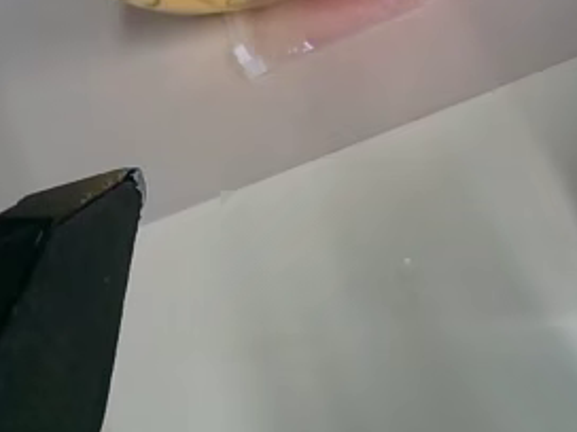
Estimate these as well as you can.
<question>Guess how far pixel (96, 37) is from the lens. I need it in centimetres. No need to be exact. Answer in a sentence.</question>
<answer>From where the picture was taken, pixel (96, 37) is about 40 cm away.</answer>
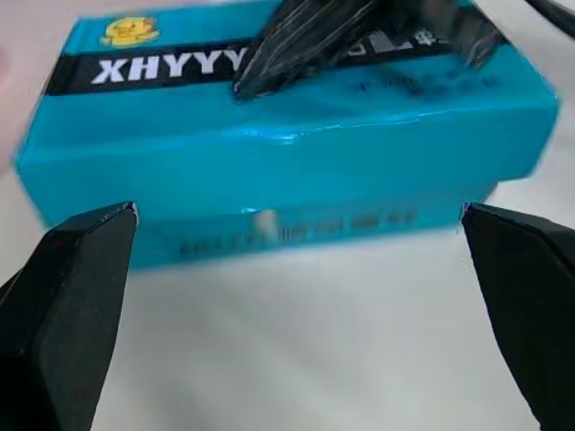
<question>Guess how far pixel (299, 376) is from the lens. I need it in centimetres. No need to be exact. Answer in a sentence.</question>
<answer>From where the picture was taken, pixel (299, 376) is about 23 cm away.</answer>
